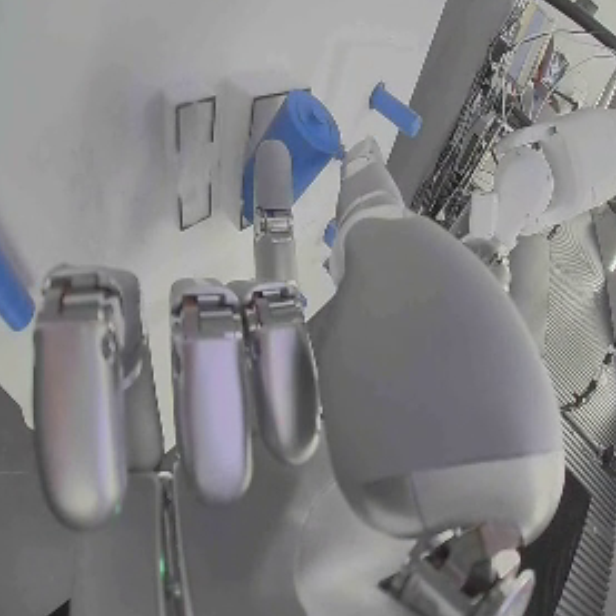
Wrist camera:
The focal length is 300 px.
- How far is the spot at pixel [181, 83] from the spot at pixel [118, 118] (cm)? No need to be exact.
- around 3 centimeters
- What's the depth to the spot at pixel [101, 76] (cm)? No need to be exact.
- around 8 centimeters
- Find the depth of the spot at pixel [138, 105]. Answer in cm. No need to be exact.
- around 10 centimeters
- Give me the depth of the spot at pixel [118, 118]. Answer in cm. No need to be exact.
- around 9 centimeters
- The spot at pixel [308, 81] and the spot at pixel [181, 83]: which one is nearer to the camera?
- the spot at pixel [181, 83]
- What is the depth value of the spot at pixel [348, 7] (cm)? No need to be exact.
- around 14 centimeters
